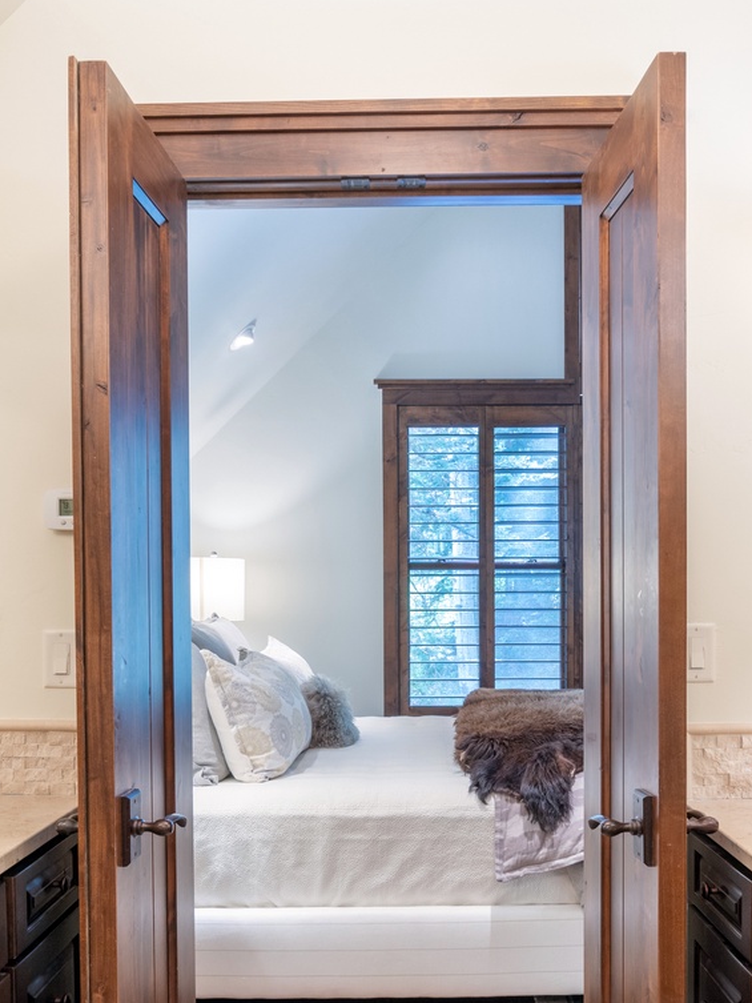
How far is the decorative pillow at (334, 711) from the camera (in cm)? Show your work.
Endpoints: (324, 675), (334, 748)
Physical size ≈ 27.9 cm
Size in the image = sqrt((334 - 324)^2 + (748 - 675)^2) = 74 px
Focal length ≈ 920 px
Depth = focal length * physical size / size in the image = 920 * 27.9 / 74 = 346.9 cm
